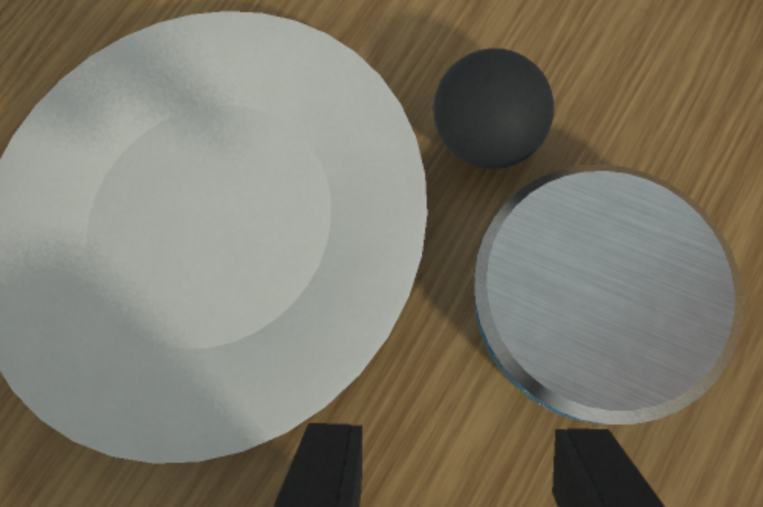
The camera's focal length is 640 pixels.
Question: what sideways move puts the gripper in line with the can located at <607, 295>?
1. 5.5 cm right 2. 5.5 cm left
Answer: 1

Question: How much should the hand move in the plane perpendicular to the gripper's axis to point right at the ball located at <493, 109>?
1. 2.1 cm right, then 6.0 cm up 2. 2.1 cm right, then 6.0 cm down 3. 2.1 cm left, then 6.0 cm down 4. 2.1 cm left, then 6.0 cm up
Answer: 1

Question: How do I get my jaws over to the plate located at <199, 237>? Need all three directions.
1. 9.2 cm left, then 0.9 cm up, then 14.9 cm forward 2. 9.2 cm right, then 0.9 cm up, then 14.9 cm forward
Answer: 1

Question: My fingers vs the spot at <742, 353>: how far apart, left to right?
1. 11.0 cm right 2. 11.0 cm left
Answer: 1

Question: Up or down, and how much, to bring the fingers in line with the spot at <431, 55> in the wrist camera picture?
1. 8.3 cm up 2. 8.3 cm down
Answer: 1

